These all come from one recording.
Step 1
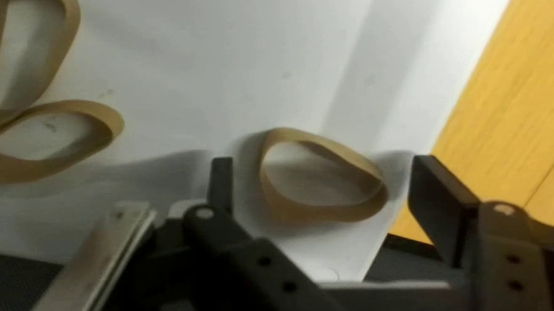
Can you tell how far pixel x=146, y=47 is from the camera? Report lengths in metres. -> 0.153 metres
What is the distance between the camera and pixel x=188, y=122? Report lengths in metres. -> 0.167 metres
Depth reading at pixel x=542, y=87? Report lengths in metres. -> 0.348 metres
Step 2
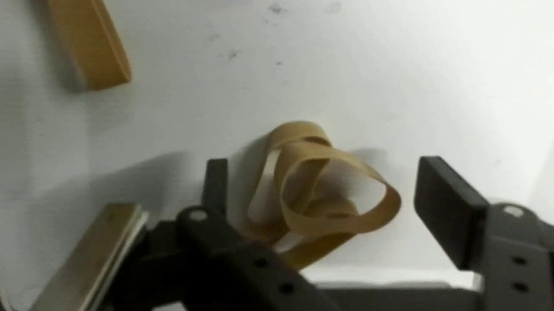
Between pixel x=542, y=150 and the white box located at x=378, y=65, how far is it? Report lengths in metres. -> 0.080 metres
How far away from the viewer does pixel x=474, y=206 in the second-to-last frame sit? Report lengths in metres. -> 0.130 metres
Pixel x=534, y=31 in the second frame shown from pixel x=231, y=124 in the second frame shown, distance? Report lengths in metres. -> 0.116 metres
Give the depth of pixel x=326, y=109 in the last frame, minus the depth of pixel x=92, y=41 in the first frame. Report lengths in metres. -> 0.030 metres
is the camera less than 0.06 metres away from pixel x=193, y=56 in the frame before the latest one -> no
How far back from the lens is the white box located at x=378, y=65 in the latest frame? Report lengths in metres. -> 0.174 metres
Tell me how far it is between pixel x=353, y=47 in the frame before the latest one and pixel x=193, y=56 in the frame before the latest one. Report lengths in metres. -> 0.055 metres
